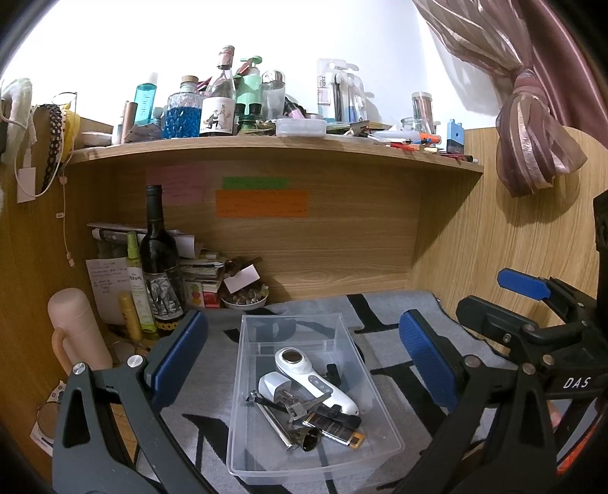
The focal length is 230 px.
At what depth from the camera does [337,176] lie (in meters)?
0.530

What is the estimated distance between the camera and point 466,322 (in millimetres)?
108

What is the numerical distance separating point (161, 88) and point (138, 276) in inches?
17.83

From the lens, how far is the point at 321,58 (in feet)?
1.337

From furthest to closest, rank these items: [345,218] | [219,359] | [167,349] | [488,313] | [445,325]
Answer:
1. [345,218]
2. [445,325]
3. [219,359]
4. [488,313]
5. [167,349]

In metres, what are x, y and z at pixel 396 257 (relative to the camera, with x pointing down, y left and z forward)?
(0.032, -0.258, 0.624)

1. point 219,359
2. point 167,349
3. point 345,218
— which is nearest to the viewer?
point 167,349

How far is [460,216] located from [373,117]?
1.085 feet

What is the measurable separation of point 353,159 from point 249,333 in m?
0.359

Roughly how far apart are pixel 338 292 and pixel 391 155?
1.309ft

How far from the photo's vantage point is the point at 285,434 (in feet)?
0.693

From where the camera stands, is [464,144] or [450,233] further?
[450,233]

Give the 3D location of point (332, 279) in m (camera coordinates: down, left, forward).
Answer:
(0.088, -0.073, 0.604)

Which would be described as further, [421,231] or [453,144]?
[421,231]

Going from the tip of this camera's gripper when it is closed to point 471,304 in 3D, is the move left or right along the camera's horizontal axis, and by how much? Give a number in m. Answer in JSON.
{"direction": "right", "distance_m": 0.096}

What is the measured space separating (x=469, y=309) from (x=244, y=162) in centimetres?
48.9

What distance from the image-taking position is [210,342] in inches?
15.01

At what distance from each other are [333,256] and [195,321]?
0.509 meters

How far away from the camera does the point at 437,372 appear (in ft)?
0.228

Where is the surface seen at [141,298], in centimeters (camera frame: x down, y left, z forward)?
(9.8, 30.1, 34.7)

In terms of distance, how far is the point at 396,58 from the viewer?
0.476 m

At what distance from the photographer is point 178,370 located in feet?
0.239

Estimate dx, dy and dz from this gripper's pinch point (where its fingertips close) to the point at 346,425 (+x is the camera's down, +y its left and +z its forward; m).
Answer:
(0.190, -0.053, 0.095)

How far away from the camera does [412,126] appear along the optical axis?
0.419 metres

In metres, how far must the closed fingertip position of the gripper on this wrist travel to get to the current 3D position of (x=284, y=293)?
0.467

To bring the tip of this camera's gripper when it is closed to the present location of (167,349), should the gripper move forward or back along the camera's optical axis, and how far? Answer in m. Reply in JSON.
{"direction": "back", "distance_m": 0.058}

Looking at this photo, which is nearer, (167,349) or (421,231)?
(167,349)
